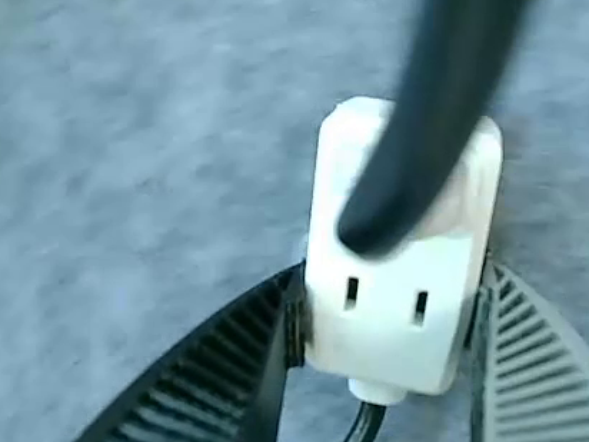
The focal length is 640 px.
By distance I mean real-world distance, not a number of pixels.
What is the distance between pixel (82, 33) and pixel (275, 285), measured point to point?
6.5 centimeters.
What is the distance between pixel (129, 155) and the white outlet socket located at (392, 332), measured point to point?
6.7 centimeters.
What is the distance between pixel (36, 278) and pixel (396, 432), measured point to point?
9.1 centimeters.
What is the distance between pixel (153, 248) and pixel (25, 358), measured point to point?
5.0 centimeters.
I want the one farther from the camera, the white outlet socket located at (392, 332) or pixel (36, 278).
Pixel (36, 278).
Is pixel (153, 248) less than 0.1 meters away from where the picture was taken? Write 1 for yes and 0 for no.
0
